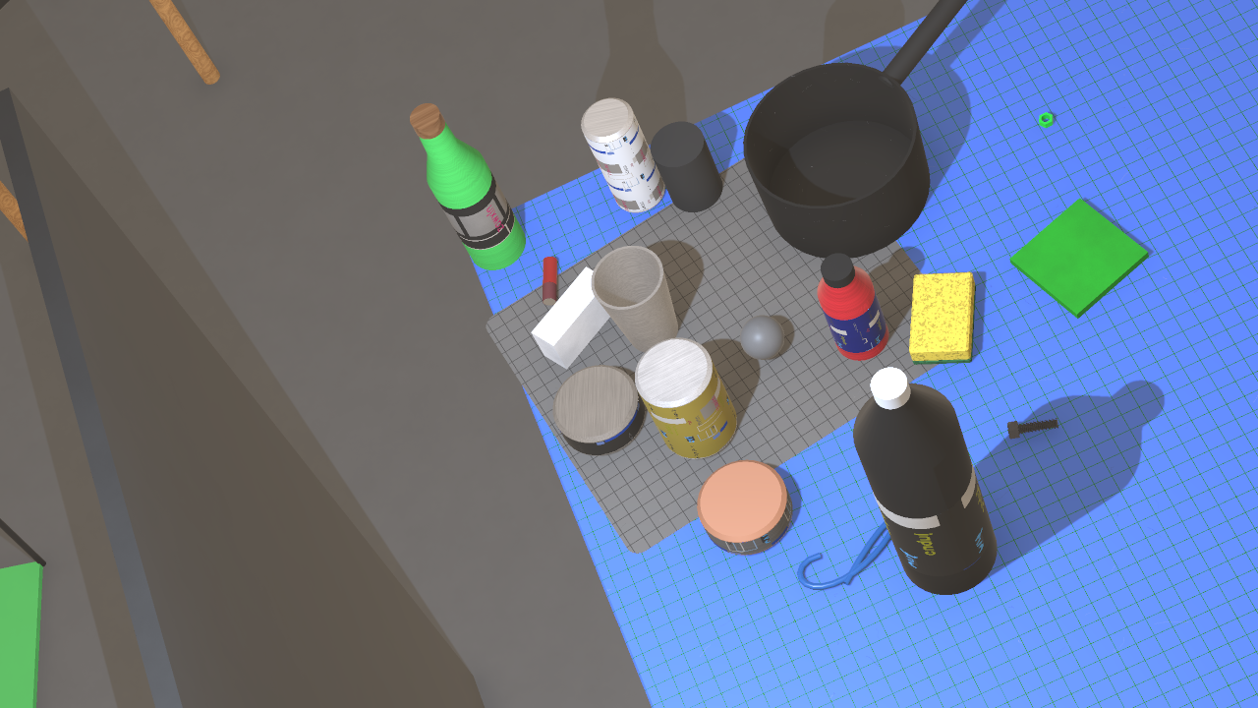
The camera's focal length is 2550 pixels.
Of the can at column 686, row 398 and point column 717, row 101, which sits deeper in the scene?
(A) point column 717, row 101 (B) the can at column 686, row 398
(A)

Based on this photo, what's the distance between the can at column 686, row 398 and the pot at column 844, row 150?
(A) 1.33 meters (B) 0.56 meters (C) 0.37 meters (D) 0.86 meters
(C)

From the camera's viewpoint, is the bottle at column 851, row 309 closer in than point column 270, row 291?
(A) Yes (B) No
(A)

